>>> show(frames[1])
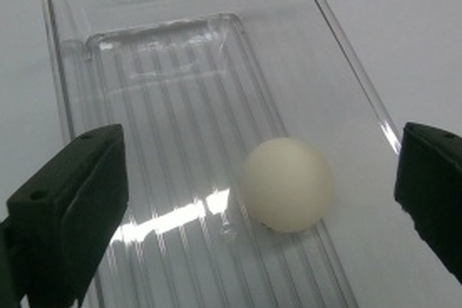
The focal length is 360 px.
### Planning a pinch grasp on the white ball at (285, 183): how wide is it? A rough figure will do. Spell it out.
Four centimetres

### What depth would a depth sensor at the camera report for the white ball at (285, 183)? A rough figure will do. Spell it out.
Fourteen centimetres

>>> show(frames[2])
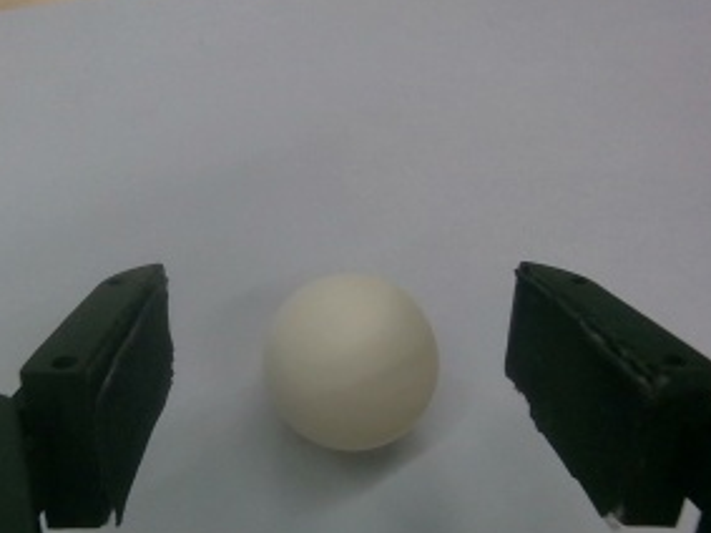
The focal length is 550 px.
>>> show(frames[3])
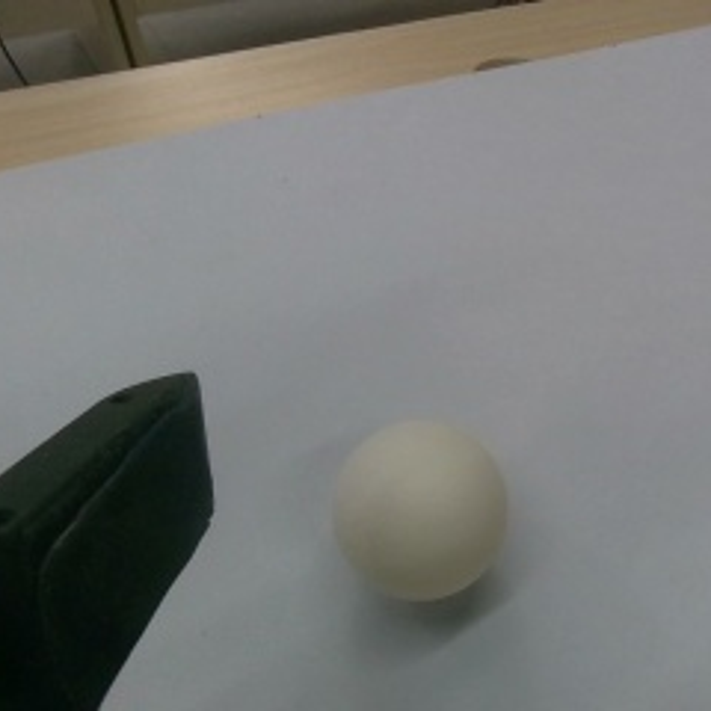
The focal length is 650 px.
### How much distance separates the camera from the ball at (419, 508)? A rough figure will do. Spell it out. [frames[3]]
Thirteen centimetres

